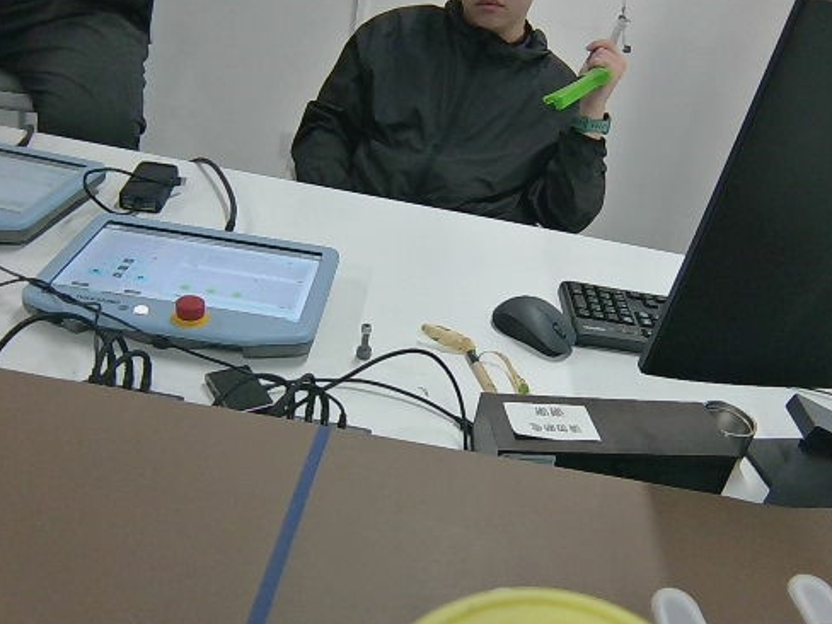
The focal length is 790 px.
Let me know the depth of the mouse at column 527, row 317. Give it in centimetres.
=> About 93.5 centimetres from the camera.
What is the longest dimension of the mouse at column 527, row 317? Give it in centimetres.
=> Approximately 9.8 centimetres.
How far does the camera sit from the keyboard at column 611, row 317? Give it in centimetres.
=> Its depth is about 99.2 centimetres.
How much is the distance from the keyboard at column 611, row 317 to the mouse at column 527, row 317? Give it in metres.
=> ~0.124 metres
